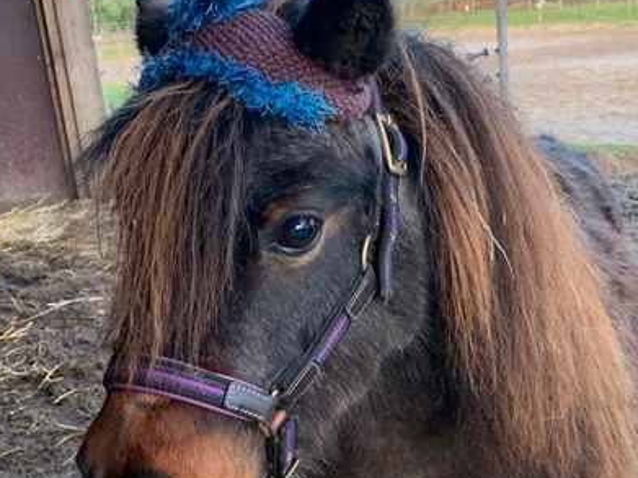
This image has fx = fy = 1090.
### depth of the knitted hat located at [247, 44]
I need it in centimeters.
Approx. 83.9 centimeters

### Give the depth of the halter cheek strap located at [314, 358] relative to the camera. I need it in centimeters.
Approx. 90.1 centimeters

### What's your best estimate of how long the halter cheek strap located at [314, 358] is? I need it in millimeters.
Approx. 270 millimeters

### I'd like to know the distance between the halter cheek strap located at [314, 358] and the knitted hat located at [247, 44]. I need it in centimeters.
Approx. 25.2 centimeters

